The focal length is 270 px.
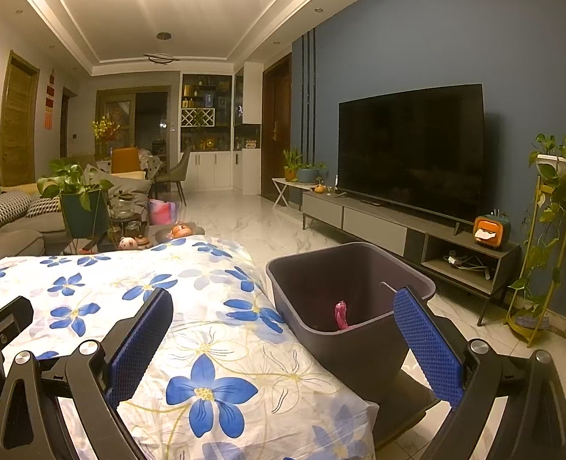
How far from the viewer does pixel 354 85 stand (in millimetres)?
2312

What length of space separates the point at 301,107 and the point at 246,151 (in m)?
1.612

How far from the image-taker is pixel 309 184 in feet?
9.365

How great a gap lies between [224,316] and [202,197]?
4311 millimetres

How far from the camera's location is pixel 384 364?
0.380 m

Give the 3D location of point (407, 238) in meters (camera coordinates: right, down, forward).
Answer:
(0.764, 0.061, 1.537)

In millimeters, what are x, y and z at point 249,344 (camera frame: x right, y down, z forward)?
(-43, 149, 327)

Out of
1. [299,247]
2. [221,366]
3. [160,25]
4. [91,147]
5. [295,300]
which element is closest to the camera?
[221,366]

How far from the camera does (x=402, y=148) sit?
1756 mm

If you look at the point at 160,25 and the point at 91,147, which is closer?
the point at 160,25

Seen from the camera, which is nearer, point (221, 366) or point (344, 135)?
point (221, 366)

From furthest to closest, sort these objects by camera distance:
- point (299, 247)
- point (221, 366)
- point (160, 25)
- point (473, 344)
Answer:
point (160, 25), point (299, 247), point (221, 366), point (473, 344)

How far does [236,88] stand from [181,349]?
529.9 cm

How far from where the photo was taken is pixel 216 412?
0.229 meters

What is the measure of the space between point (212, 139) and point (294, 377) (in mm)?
5212

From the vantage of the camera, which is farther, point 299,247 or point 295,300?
point 299,247

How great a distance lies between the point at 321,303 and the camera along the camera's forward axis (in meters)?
0.550

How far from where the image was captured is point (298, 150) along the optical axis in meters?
3.466

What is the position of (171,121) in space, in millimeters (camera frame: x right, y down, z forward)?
(-2140, -2062, 4558)

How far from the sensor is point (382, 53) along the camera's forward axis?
1882mm

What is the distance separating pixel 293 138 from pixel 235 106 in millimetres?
1937

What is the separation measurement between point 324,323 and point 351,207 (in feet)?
5.189

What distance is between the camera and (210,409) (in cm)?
23.0
